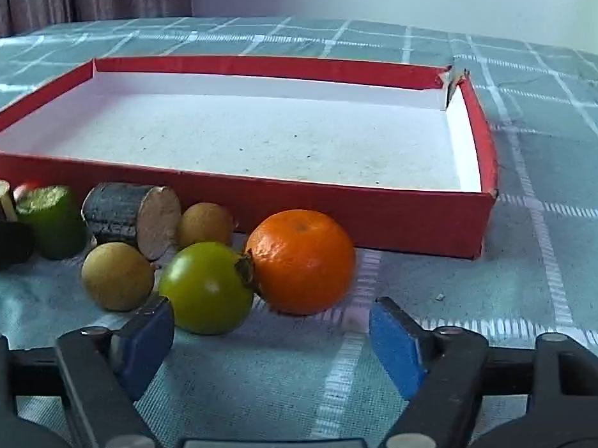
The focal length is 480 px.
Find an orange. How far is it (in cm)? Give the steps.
Pixel: (303, 255)
Opposite edges: (286, 210), (320, 311)
Apparent size = sqrt((320 - 286)^2 + (311 - 210)^2) = 107 px
Actual size ≈ 4.2 cm
Depth = focal length * actual size / apparent size = 480 * 4.2 / 107 = 18.8 cm
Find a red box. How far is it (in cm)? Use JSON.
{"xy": [388, 149], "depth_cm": 30.4}
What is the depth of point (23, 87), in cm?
46.0
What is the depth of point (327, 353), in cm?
16.3
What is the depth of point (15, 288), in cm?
19.2
